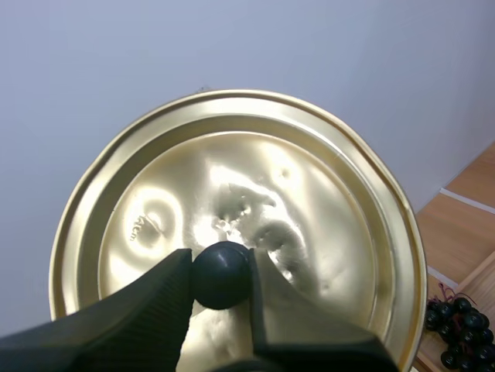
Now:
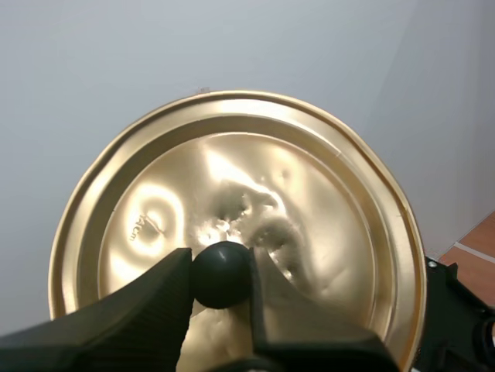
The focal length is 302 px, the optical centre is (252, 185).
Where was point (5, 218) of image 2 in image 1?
out of view
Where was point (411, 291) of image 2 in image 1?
moved
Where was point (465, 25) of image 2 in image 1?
out of view
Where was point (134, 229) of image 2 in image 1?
moved
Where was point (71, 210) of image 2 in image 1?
moved
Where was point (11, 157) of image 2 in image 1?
out of view
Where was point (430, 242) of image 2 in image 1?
[416, 189]
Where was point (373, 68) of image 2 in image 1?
out of view
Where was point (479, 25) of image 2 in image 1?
out of view
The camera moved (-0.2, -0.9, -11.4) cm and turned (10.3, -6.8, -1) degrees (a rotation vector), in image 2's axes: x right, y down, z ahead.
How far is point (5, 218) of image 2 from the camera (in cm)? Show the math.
In image 1: out of view, so can't triangulate
Depth by eye ≈ 33.1 cm
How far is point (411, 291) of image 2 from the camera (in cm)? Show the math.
In image 1: it moved, so can't triangulate
Depth by eye ≈ 12.6 cm
